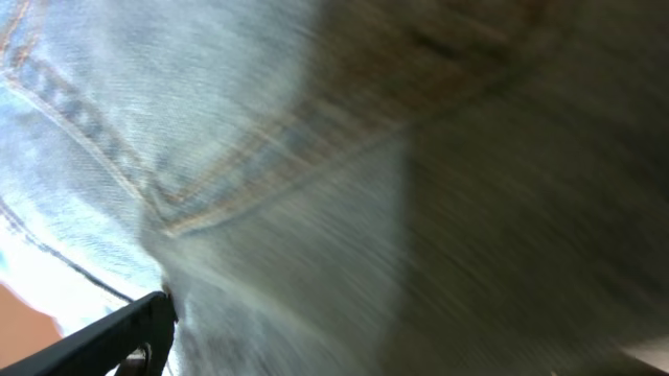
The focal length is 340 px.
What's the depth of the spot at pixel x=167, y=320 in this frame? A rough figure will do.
9 centimetres.
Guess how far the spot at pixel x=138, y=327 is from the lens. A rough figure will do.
8 centimetres.
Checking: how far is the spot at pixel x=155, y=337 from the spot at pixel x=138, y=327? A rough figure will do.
1 centimetre.
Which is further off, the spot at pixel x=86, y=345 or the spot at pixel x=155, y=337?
The spot at pixel x=155, y=337.
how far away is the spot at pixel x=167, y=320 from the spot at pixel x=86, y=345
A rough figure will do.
3 centimetres.
